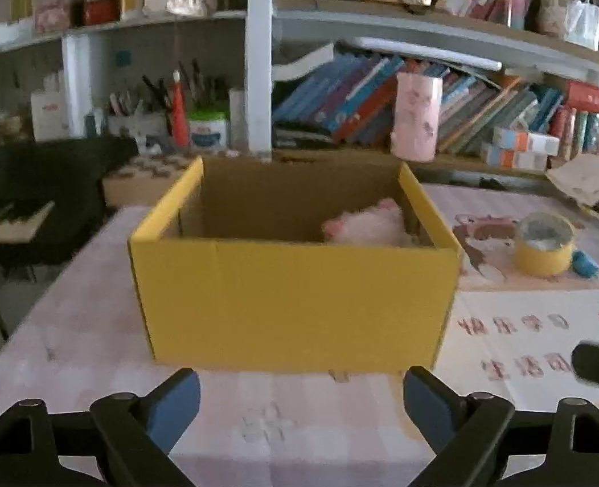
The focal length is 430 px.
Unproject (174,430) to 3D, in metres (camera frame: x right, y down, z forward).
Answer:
(-0.036, 0.054, 0.111)

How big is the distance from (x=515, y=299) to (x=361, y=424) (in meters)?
0.255

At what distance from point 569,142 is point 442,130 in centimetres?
31.5

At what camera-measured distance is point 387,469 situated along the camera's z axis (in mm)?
249

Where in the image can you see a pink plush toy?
[367,224]

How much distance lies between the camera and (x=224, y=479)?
239 millimetres

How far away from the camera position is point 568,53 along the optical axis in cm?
64.5

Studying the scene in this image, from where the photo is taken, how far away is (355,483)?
0.239m

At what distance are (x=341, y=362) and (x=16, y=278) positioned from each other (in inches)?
38.65

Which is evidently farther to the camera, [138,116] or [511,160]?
[138,116]

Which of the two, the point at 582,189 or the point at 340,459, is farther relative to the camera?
the point at 582,189

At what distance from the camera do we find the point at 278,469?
9.80 inches

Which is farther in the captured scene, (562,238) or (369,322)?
(562,238)

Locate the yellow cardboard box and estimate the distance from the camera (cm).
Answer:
(296, 301), 29.4 cm

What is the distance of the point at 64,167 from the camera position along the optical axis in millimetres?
671

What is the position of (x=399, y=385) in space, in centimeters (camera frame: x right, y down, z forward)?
(8.0, 11.1, 31.6)

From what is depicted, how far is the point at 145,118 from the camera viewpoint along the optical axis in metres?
0.846

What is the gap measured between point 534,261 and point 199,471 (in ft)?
1.431

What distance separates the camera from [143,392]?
298 mm
